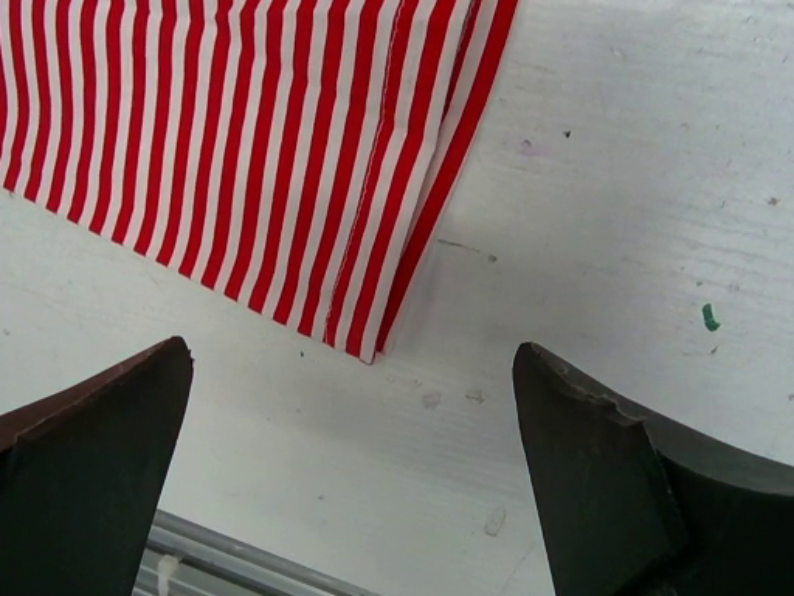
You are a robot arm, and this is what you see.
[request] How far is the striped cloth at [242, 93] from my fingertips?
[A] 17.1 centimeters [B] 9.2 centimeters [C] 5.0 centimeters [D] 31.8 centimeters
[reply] [B]
